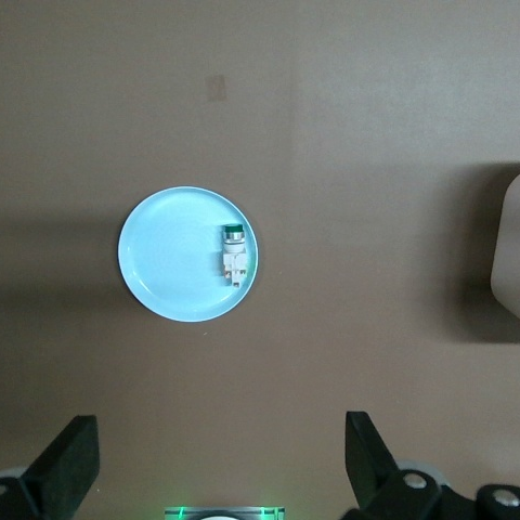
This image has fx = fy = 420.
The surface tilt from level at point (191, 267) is 1 deg.
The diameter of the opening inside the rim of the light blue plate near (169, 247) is 174 mm.
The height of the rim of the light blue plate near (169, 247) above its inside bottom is 12 mm.
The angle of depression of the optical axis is 75 deg.
